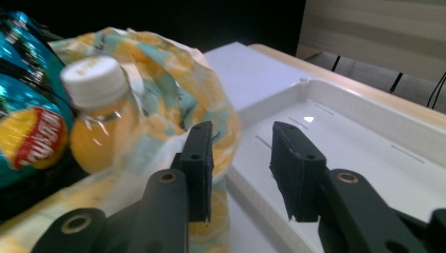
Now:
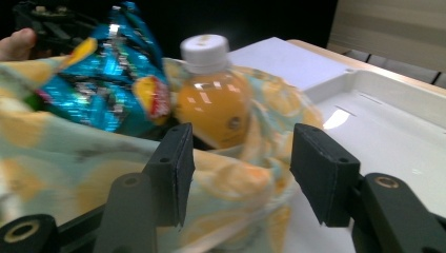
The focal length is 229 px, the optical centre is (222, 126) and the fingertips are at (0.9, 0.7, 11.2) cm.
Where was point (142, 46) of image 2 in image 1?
[23, 69]
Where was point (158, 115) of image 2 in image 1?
[36, 159]
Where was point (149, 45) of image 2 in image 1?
[37, 65]
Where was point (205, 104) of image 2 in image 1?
[95, 144]
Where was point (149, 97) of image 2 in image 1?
[21, 138]
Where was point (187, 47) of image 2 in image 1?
[66, 77]
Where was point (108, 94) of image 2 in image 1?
out of view
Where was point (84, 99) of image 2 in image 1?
out of view
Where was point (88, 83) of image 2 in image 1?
out of view
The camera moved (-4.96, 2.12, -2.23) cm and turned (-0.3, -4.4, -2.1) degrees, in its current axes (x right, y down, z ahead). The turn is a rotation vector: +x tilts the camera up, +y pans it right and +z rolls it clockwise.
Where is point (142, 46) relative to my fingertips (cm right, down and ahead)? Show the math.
In image 1: (23, 69)
Lens distortion: small
Corrected for the turn = (23, 69) rotated by (0.3, 4.4, 2.1) degrees = (54, 65)
Parallax in x = 54 - 142 = -88 px
Pixels from centre = 54 - 222 = -168 px
Depth = (focal length · move right - pixels from centre · move ahead) / parallax = (229 · (-4.96) - (-168) · (-2.23)) / (-88) = (-1135.84 - 374.64) / (-88) = -1510.48 / (-88) = 17.2 cm
Right of the camera = (x - centre x) · depth / focal length = (142 - 222) · 17.2 / 229 = -6.0 cm
Down from the camera = (y - centre y) · depth / focal length = (46 - 126) · 17.2 / 229 = -6.0 cm
Offset = (right, down, depth) - fingertips = (-6.0, -6.0, 17.2) - (0.9, 0.7, 11.2) = (-6.9, -6.7, 6.0) cm
Between the fingers? no
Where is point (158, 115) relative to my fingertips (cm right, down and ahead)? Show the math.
In image 1: (36, 159)
Lens distortion: small
Corrected for the turn = (36, 159) rotated by (0.3, 4.4, 2.1) degrees = (63, 150)
Parallax in x = 63 - 158 = -95 px
Pixels from centre = 63 - 222 = -159 px
Depth = (focal length · move right - pixels from centre · move ahead) / parallax = (229 · (-4.96) - (-159) · (-2.23)) / (-95) = (-1135.84 - 354.57) / (-95) = -1490.41 / (-95) = 15.7 cm
Right of the camera = (x - centre x) · depth / focal length = (158 - 222) · 15.7 / 229 = -4.4 cm
Down from the camera = (y - centre y) · depth / focal length = (115 - 126) · 15.7 / 229 = -0.8 cm
Offset = (right, down, depth) - fingertips = (-4.4, -0.8, 15.7) - (0.9, 0.7, 11.2) = (-5.3, -1.5, 4.5) cm
Between the fingers? no
